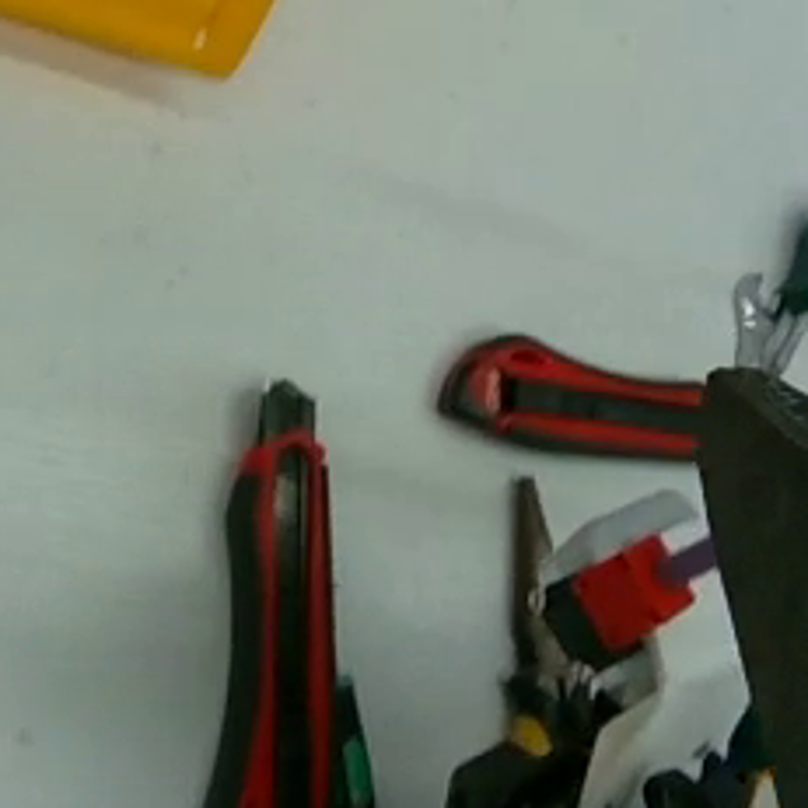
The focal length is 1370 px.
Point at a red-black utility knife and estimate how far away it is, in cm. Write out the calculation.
Pixel: (512, 390)
Endpoints: (560, 453), (583, 365)
Size in pixels = sqrt((583 - 560)^2 + (453 - 365)^2) = 91 px
Actual size: about 3.3 cm
Distance = focal length * actual size / size in pixels = 1370 * 3.3 / 91 = 49.7 cm
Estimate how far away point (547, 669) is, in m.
0.47
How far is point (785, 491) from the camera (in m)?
0.12
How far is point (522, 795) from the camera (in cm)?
32.4
